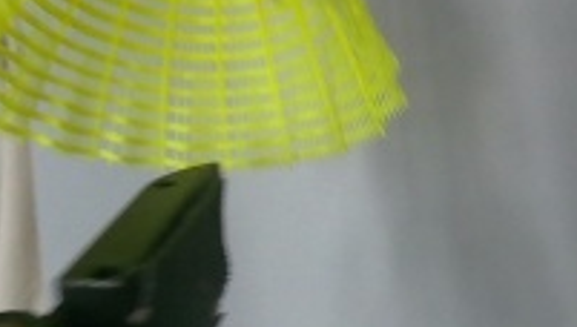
closer to camera: the spot at 377,291 or the spot at 136,285?
the spot at 136,285
How far off is the spot at 538,1 from whoever took this picture?
192 mm
Tell me the distance between the spot at 254,225 and the spot at 538,1.
116 mm
I need to know if the spot at 429,219 is closer than 270 mm to the camera.
yes
Depth to the spot at 426,322, please.
188 mm
Tell me the distance from the viewpoint to the spot at 443,21.
198 mm
